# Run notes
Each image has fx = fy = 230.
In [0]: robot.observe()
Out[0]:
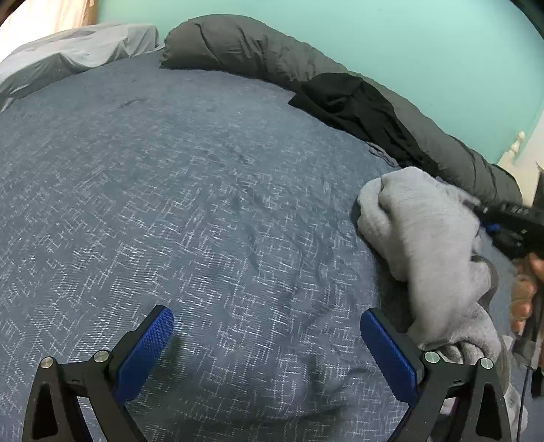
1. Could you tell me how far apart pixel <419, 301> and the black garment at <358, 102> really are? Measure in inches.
~26.1 inches
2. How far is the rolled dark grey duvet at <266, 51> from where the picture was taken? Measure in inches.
~24.9 inches
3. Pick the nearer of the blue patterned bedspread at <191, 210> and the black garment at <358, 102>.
the blue patterned bedspread
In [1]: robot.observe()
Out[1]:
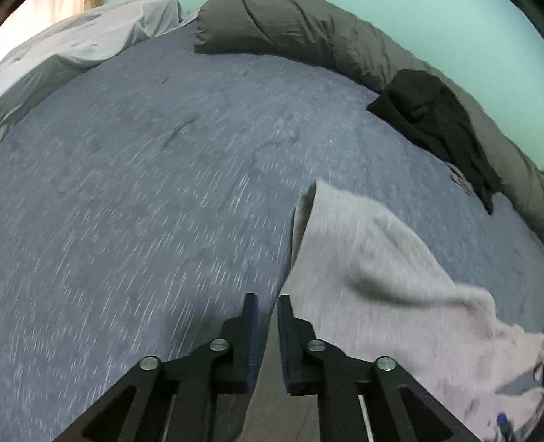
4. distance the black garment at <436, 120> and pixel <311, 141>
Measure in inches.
~16.3 inches
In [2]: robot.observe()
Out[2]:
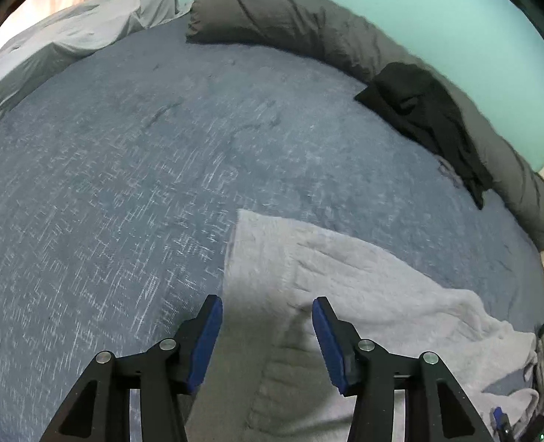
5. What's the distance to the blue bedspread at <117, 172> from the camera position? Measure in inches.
~7.9 inches
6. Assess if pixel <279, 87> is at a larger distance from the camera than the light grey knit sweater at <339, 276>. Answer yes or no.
yes
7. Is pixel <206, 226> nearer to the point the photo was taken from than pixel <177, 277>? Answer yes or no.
no
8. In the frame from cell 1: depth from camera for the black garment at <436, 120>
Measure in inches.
~17.6 inches
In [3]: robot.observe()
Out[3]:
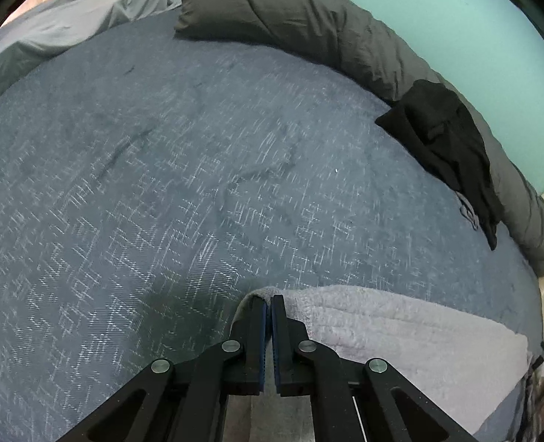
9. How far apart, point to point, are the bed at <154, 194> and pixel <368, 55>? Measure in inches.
~19.8 inches
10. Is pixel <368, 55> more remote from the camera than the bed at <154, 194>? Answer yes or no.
yes
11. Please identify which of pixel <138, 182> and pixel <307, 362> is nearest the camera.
pixel <307, 362>
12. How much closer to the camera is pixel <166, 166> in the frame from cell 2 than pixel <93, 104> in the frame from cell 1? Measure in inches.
1.9 inches
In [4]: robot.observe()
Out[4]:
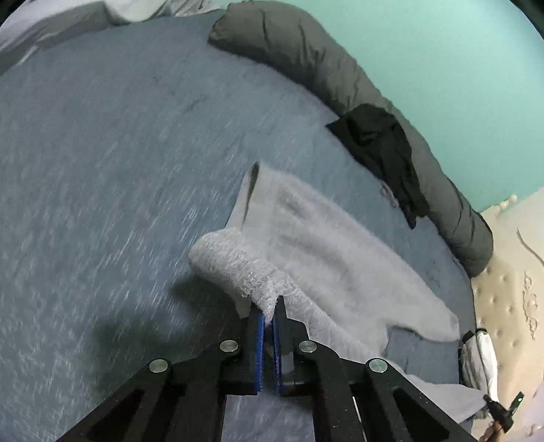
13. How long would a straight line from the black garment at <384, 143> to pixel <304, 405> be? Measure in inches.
~28.8 inches
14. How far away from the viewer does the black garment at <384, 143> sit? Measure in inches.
~25.9 inches
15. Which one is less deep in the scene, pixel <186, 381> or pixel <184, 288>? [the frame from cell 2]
pixel <186, 381>
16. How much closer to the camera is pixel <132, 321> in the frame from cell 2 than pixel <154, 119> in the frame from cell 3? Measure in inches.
2.6 inches
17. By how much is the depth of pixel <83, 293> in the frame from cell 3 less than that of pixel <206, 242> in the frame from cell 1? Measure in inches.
3.9 inches
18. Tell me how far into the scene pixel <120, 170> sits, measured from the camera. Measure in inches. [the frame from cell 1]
~8.6 inches
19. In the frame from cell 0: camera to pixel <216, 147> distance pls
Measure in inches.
~13.2 inches
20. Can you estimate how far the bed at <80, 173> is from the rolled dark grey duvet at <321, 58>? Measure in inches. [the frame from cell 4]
~27.9 inches
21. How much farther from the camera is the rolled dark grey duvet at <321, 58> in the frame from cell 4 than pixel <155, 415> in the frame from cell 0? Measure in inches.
19.2 inches
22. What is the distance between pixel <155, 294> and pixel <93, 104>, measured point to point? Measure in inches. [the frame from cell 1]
~14.3 inches
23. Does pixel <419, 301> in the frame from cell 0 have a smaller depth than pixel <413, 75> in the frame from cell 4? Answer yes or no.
yes
